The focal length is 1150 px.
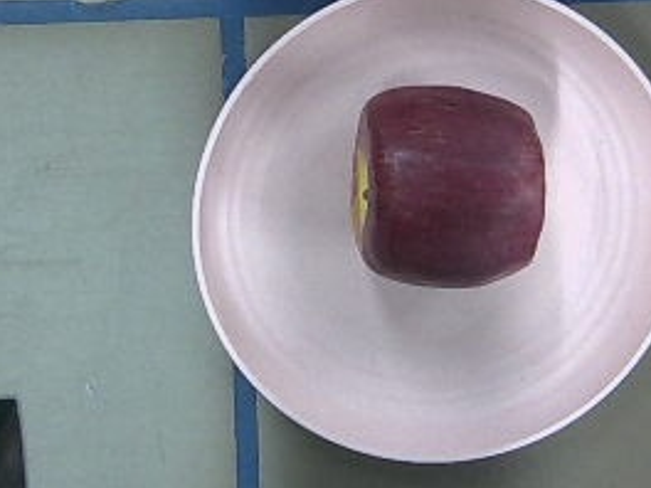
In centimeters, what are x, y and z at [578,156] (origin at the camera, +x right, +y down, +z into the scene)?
(10.2, -3.6, 47.1)

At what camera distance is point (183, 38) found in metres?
0.458

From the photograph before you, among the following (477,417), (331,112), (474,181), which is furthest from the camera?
(477,417)

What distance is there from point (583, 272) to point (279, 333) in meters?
0.128

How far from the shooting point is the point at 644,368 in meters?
0.507

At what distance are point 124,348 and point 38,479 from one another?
0.070 meters

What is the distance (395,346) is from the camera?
0.490 meters

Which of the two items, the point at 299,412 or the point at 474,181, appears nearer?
the point at 474,181

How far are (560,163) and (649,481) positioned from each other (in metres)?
0.152

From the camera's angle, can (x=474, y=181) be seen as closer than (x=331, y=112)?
Yes

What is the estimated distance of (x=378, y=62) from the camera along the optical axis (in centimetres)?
45.6

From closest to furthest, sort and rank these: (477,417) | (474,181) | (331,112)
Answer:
(474,181) → (331,112) → (477,417)

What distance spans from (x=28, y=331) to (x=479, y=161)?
20.8 cm

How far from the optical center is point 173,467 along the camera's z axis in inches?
19.92

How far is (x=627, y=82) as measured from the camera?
0.447 metres

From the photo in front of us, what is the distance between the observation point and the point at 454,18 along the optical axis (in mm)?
447

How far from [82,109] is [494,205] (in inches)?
6.83

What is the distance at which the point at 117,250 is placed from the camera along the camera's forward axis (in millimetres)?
479

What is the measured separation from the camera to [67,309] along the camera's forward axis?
1.589 ft

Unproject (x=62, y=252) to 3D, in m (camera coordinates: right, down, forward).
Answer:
(-0.109, 0.004, 0.478)

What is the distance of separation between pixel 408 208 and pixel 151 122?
0.411ft

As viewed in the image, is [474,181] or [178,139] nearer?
[474,181]

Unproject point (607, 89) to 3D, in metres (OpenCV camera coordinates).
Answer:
(0.111, -0.061, 0.454)
